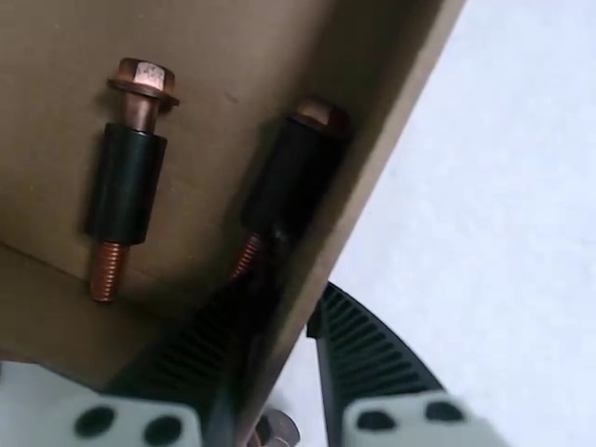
proximity winner the spot at pixel column 98, row 36 vs the spot at pixel column 393, row 372: The spot at pixel column 393, row 372.
depth reading for the spot at pixel column 537, row 108: 145mm.
measured depth of the spot at pixel column 464, row 89: 144mm.
the spot at pixel column 466, row 248 distance from viewpoint: 149mm.
the spot at pixel column 464, row 89 → the spot at pixel column 87, row 225 length: 135mm.
depth at the spot at pixel column 87, row 225: 139mm.
distance camera to the spot at pixel column 67, row 20: 137mm.
